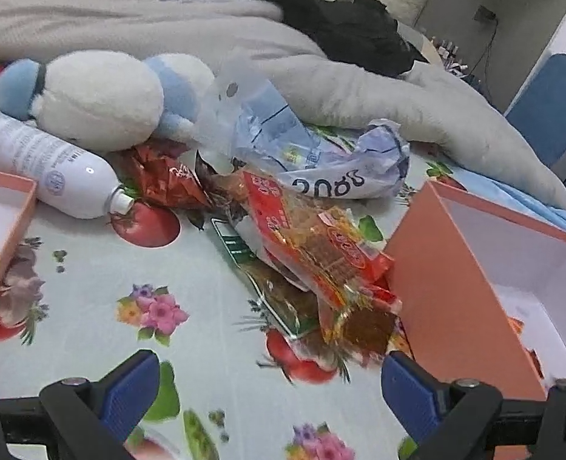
depth to the surface at (328, 39): 863 mm
range to the surface at (18, 144): 357 mm
camera range to the surface at (506, 234): 539 mm
viewer distance to the surface at (421, 122): 802 mm
